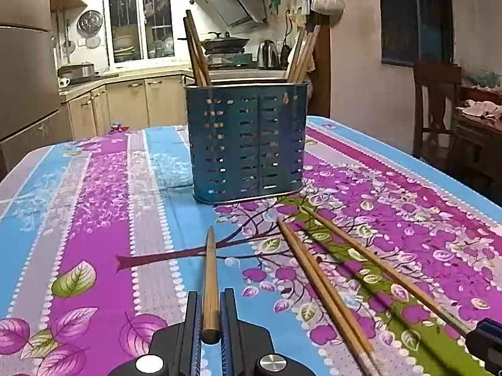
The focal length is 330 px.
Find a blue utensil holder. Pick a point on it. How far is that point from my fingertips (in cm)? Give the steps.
Where the fingertips would meet: pixel (207, 299), depth ≈ 13.1 cm
Blue utensil holder: pixel (245, 141), depth ≈ 37.1 cm
Forward = object depth - fingertip depth = 37.1 - 13.1 = 24.0 cm
Right of the fingertips ≈ 4.3 cm
Down from the fingertips ≈ -11.8 cm
Distance = √(forward² + right² + down²) = √(24.0² + 4.3² + (-11.8)²) = 27.1 cm
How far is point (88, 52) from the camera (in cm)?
309.3
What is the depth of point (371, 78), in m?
1.57
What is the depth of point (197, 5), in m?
3.08
